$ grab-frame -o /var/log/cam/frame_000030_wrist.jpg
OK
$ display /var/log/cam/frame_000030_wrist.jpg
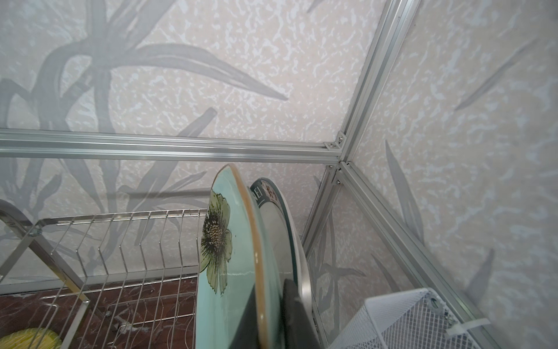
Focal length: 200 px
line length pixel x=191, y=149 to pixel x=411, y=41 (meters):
0.385
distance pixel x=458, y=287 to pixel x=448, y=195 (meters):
0.103
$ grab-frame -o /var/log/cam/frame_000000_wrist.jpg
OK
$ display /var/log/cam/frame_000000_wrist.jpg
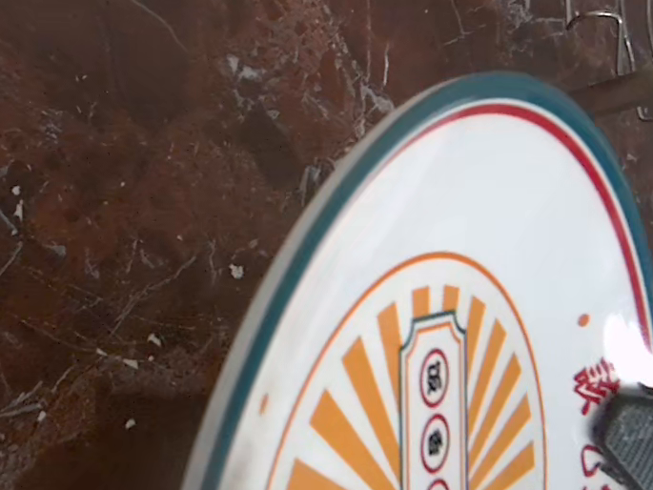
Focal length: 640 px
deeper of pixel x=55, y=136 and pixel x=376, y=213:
pixel x=55, y=136
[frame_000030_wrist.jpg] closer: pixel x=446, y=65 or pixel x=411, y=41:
pixel x=446, y=65
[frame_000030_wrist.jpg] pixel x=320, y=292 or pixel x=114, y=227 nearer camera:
pixel x=114, y=227
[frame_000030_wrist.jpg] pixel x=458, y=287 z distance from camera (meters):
0.234
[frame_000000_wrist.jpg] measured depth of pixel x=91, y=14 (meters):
0.194
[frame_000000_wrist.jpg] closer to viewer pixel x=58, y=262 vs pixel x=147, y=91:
pixel x=58, y=262
